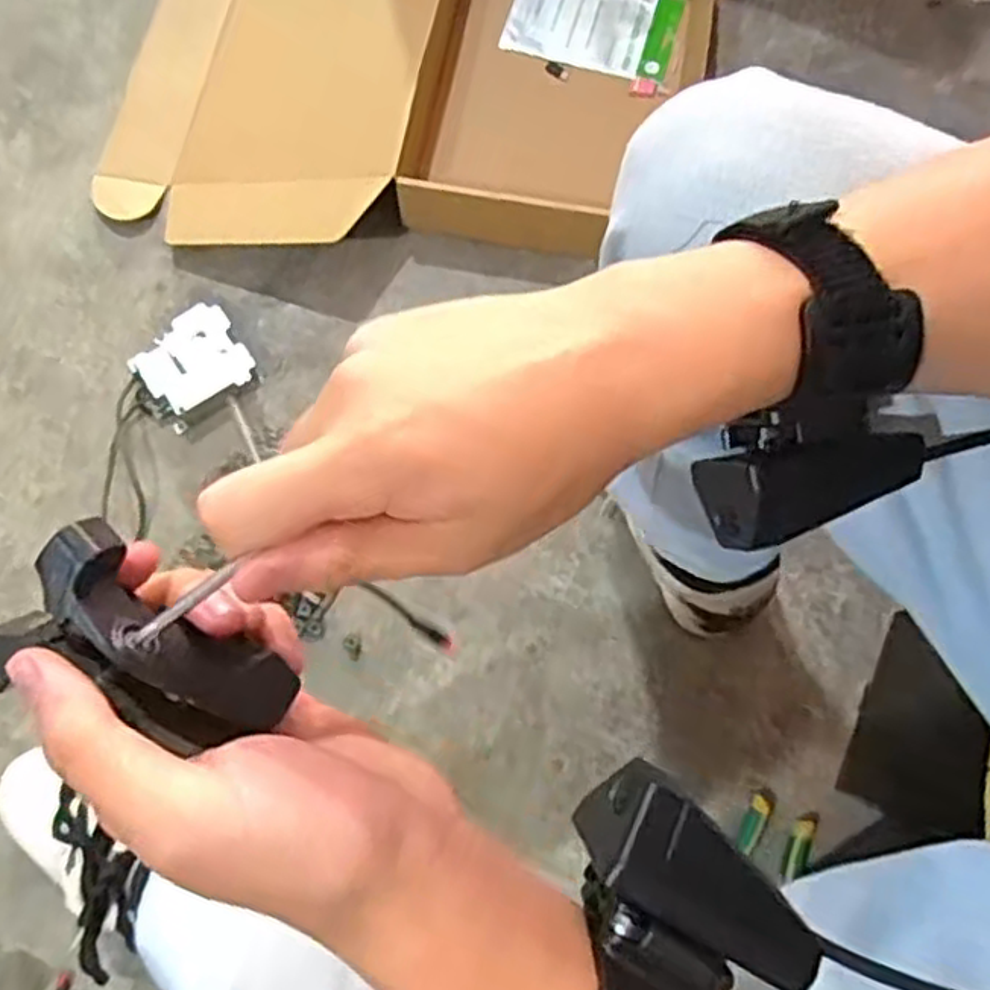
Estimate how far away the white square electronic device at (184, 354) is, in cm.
86.3
